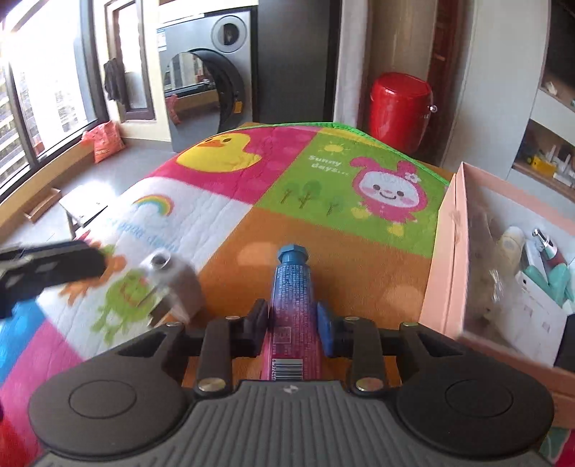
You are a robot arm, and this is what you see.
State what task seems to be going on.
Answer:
The gripper seems to be handling items on the floor, perhaps tidying them into a box.
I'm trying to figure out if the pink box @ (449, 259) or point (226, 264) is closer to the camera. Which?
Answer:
pink box @ (449, 259)
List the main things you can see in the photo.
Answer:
game controller, blue-capped tube, box of items, washing machine, mat
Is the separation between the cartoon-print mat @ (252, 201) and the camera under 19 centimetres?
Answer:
Nope
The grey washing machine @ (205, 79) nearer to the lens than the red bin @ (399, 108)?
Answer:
Nope
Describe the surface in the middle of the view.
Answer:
a colorful cartoon-print mat
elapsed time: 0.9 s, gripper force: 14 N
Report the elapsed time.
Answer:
0.9 s
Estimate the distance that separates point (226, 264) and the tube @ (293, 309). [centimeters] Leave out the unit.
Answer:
9.4
